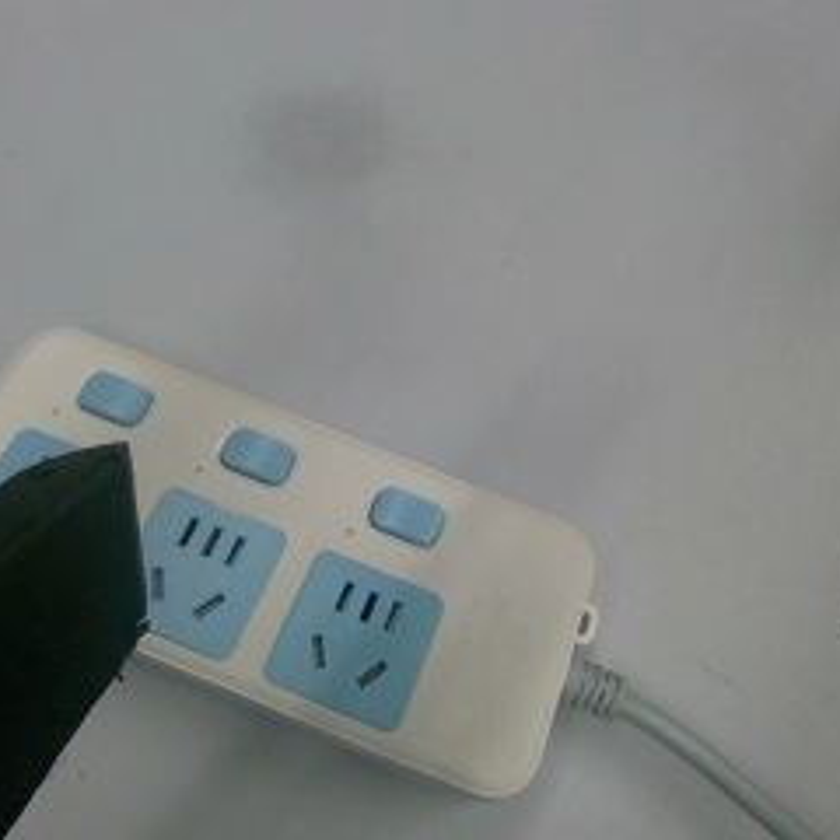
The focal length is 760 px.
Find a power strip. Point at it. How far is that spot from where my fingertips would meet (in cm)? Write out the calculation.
Where the fingertips would meet: pixel (495, 470), depth ~ 11.4 cm
Power strip: pixel (372, 593), depth ~ 18.9 cm
Ahead = object depth - fingertip depth = 18.9 - 11.4 = 7.5 cm
Right of the fingertips ~ -2.4 cm
Down from the fingertips ~ 3.5 cm
Total distance = sqrt(ahead**2 + right**2 + down**2) = sqrt(7.5**2 + (-2.4)**2 + 3.5**2) = 8.6 cm
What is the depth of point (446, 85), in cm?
30.4
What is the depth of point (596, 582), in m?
0.22
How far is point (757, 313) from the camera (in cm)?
27.1
